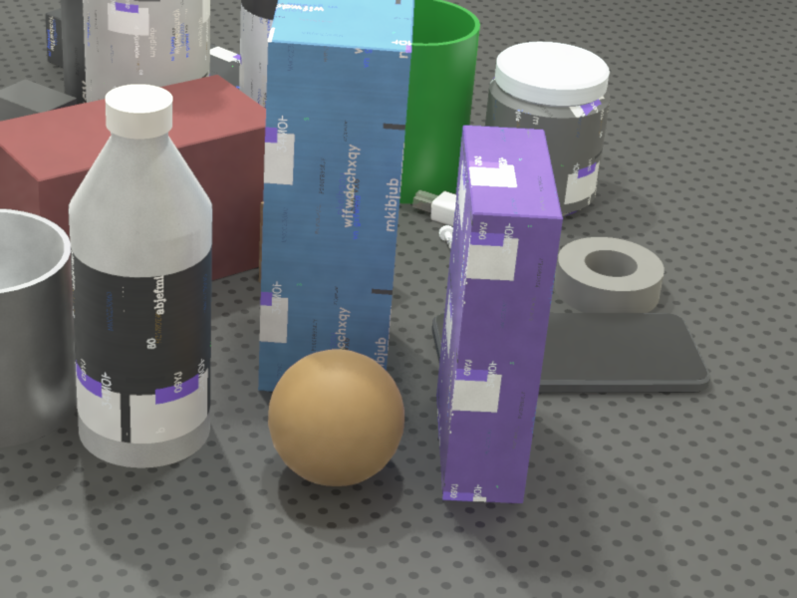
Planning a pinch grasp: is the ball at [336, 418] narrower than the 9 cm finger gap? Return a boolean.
True

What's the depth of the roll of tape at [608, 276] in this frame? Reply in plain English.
The camera sees the roll of tape at [608, 276] at a depth of 94.6 cm.

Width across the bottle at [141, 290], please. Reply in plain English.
For the bottle at [141, 290], the width is 6.5 cm.

